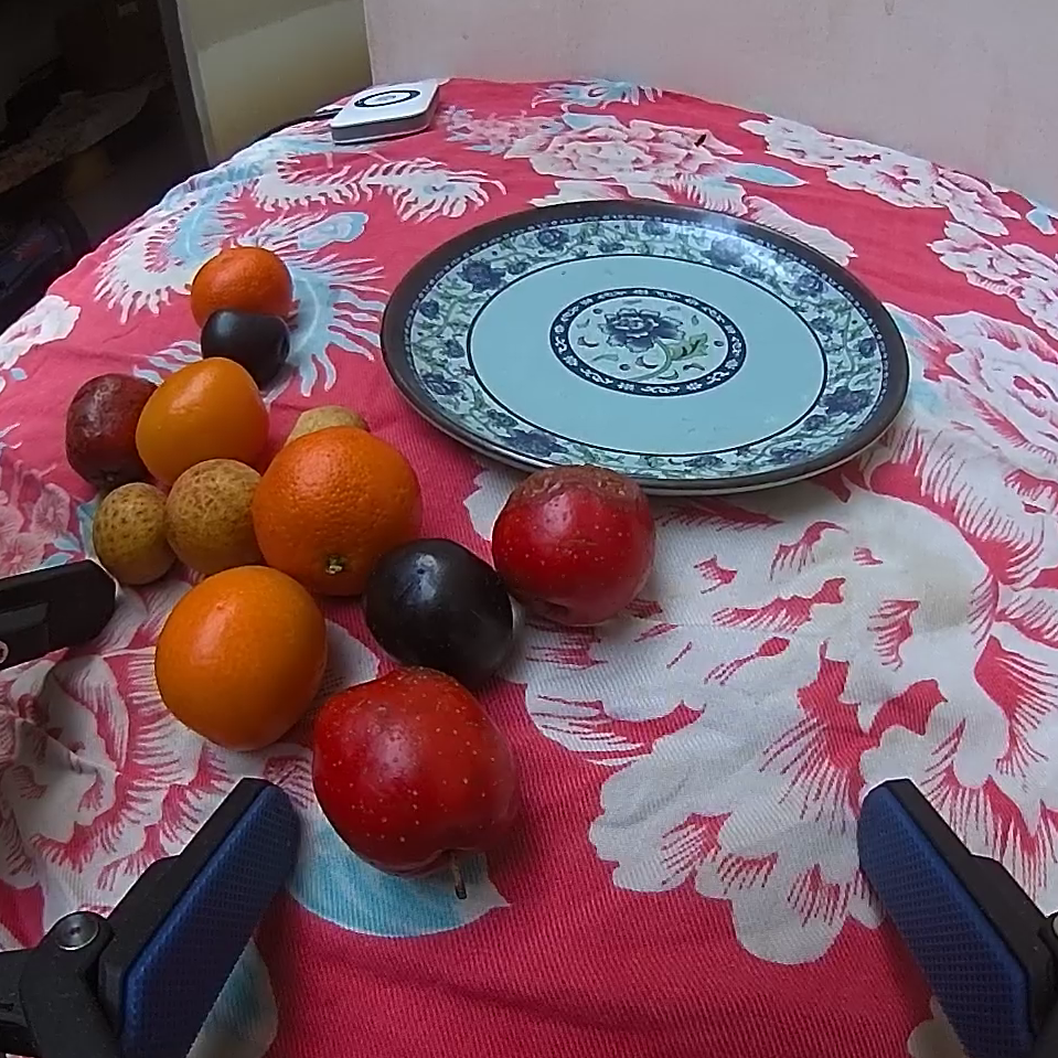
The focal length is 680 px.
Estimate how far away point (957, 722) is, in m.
0.122
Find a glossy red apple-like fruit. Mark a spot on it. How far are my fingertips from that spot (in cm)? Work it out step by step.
Where the fingertips would meet: pixel (585, 780), depth ≈ 12.9 cm
Glossy red apple-like fruit: pixel (415, 778), depth ≈ 8.9 cm
Ahead = object depth − fingertip depth = 8.9 − 12.9 = -4.0 cm
Right of the fingertips ≈ -2.4 cm
Down from the fingertips ≈ -1.1 cm
Straight-line distance = √(ahead² + right² + down²) = √((-4.0)² + (-2.4)² + (-1.1)²) = 4.8 cm
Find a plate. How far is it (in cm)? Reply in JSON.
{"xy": [685, 350], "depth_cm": 18.5}
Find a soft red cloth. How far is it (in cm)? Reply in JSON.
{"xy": [666, 1053], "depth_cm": 8.9}
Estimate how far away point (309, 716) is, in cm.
12.2
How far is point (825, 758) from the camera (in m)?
0.119
